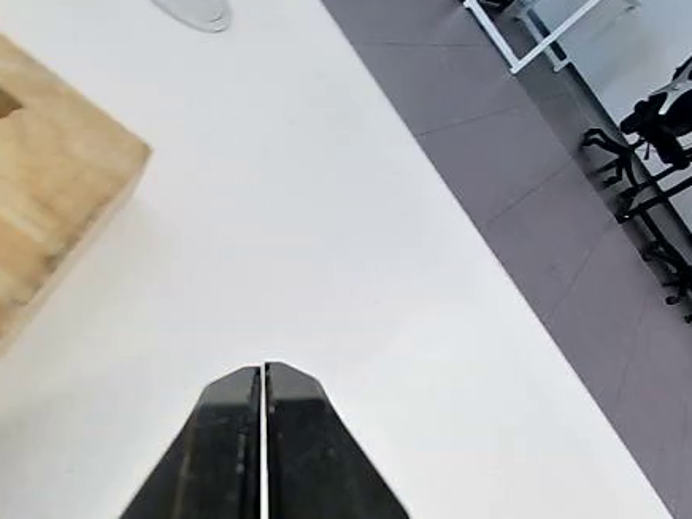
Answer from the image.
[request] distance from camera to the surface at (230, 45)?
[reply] The z-distance from the camera to the surface at (230, 45) is 0.268 metres.
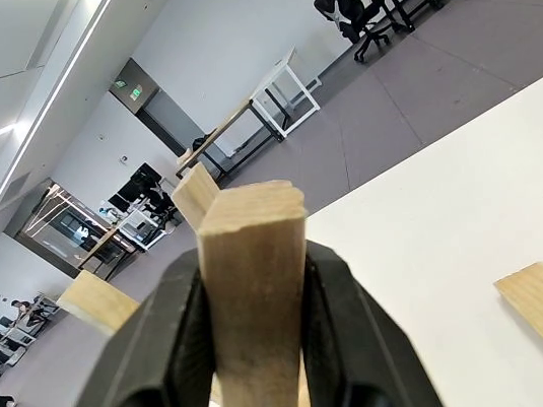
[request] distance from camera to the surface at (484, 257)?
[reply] The z-distance from the camera to the surface at (484, 257) is 0.287 metres.
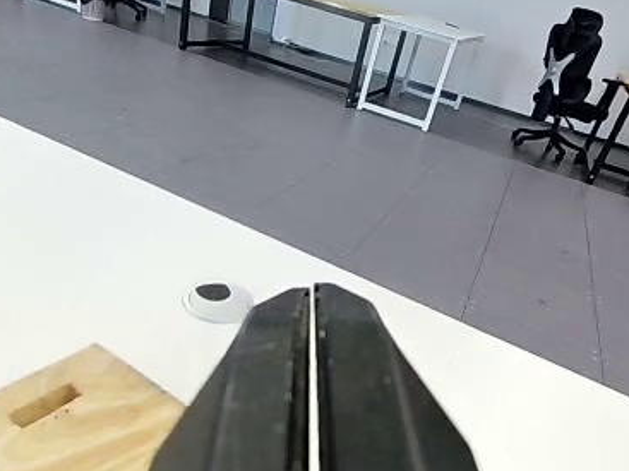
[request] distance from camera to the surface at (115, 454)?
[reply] The z-distance from the camera to the surface at (115, 454) is 0.231 metres.
